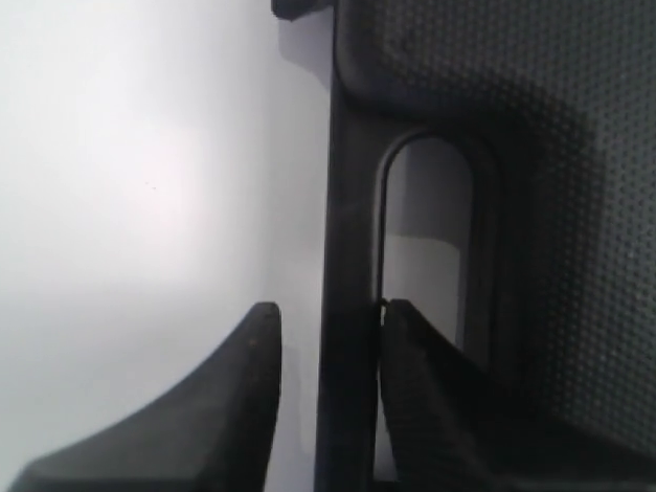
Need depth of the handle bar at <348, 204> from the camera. 118 mm
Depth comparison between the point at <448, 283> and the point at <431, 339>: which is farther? The point at <448, 283>
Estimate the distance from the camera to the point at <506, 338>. 111 mm
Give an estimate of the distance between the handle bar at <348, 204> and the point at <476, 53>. 42 mm
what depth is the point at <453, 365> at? 88 mm
